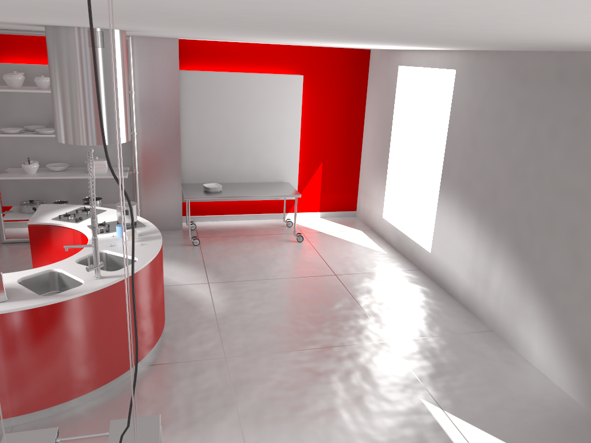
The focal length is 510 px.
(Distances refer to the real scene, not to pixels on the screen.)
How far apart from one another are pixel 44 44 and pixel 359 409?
585 centimetres

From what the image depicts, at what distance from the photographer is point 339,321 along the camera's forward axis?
5.03 meters

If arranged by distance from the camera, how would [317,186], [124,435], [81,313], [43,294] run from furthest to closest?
[317,186] > [43,294] > [81,313] > [124,435]

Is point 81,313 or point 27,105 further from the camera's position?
point 27,105

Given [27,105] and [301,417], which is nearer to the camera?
[301,417]

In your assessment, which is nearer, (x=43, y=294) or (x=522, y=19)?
(x=522, y=19)

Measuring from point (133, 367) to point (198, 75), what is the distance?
638cm

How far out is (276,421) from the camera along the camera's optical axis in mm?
3624

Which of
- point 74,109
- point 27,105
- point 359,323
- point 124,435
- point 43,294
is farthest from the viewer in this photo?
point 27,105

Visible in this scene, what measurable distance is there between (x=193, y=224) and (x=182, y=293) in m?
2.04

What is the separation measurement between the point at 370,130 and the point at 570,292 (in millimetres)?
4294

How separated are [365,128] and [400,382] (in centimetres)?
465

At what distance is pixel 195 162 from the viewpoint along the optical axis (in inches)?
282

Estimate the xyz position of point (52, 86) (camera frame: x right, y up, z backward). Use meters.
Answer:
(-2.05, 1.14, -4.32)

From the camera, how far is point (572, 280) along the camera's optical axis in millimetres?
4003

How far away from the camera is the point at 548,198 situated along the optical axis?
13.9ft

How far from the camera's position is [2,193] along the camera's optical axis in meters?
6.66

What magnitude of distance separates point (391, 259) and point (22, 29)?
17.0 feet

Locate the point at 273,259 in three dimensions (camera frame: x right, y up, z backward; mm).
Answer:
(-280, -484, -6456)

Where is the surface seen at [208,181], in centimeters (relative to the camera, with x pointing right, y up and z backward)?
(-124, 56, -730)

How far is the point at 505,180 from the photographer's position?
4731 millimetres

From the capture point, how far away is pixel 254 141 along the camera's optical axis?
728 cm

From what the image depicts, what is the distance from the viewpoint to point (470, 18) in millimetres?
1513
